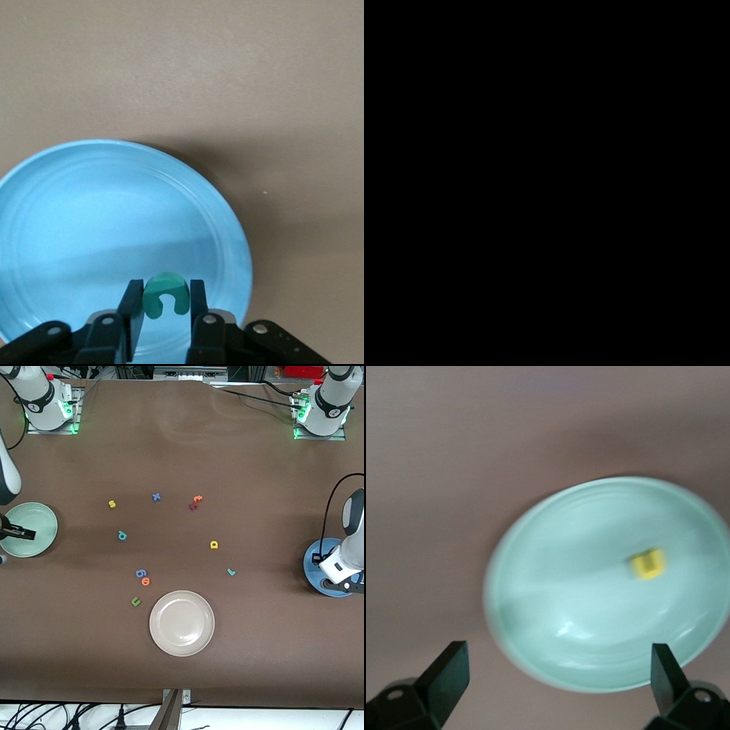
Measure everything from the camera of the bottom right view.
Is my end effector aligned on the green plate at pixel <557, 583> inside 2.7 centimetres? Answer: yes
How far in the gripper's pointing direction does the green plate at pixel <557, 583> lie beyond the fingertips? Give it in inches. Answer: around 4.0 inches
